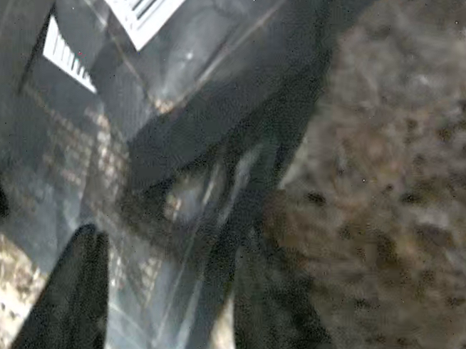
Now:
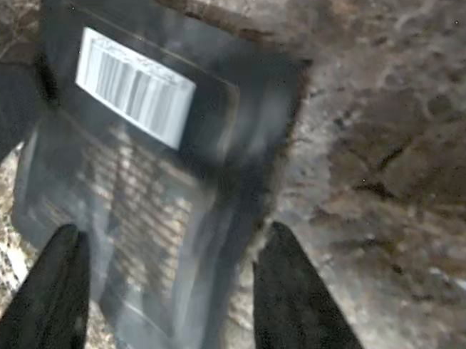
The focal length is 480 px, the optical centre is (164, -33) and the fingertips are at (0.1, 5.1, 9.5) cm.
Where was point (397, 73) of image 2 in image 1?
out of view
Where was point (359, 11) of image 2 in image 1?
[430, 261]
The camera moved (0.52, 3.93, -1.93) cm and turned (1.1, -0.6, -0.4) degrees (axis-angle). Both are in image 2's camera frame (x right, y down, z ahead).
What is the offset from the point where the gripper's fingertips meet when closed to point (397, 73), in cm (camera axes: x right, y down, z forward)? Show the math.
Match in image 1: out of view, so can't triangulate
Estimated depth ≈ 9.6 cm
Right of the camera = (x - centre x) · depth / focal length = (397 - 164) · 9.6 / 480 = 4.7 cm
Down from the camera = (y - centre y) · depth / focal length = (73 - (-33)) · 9.6 / 480 = 2.1 cm
Offset = (right, down, depth) - fingertips = (4.7, 2.1, 9.6) - (0.1, 5.1, 9.5) = (4.6, -3.0, 0.1) cm
Is that point where the fingertips would close? no
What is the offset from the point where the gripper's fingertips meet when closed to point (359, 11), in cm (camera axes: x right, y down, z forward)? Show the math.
Match in image 1: (430, 261)
Lens distortion: small
With the camera's turn undone = (430, 261) rotated by (-1.1, 0.6, 0.4) degrees = (438, 278)
Shift in y = 278 - 11 = 267 px
Pixels from centre = 278 - (-33) = 311 px
Depth = (focal length · move down - pixels from centre · move ahead) / shift = (480 · 3.93 - 311 · (-1.93)) / 267 = (1886.4 - (-600.23)) / 267 = 2486.63 / 267 = 9.3 cm
Right of the camera = (x - centre x) · depth / focal length = (359 - 164) · 9.3 / 480 = 3.8 cm
Down from the camera = (y - centre y) · depth / focal length = (11 - (-33)) · 9.3 / 480 = 0.9 cm
Offset = (right, down, depth) - fingertips = (3.8, 0.9, 9.3) - (0.1, 5.1, 9.5) = (3.7, -4.2, -0.2) cm
Is that point where the fingertips would close? no
